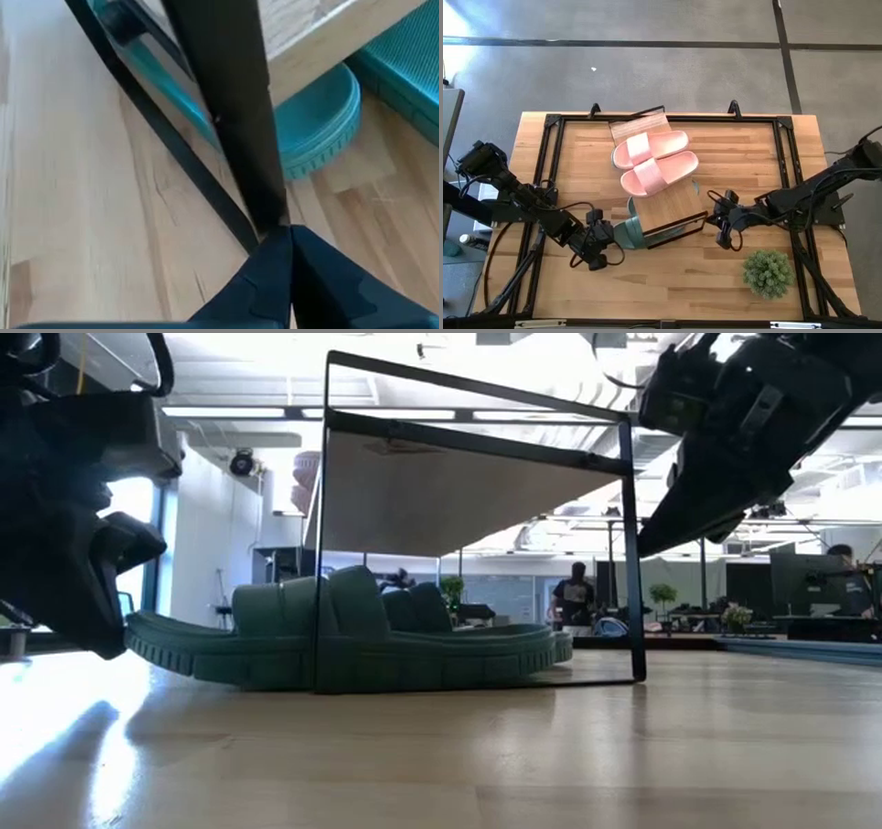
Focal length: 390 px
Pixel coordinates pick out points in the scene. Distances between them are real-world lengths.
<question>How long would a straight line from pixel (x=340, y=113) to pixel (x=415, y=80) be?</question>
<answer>Around 4.7 centimetres, point to point.</answer>
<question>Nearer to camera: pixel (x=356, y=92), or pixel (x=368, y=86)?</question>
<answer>Pixel (x=356, y=92) is closest.</answer>
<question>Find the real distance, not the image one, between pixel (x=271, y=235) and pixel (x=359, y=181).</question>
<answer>I'd say 12.1 centimetres.</answer>
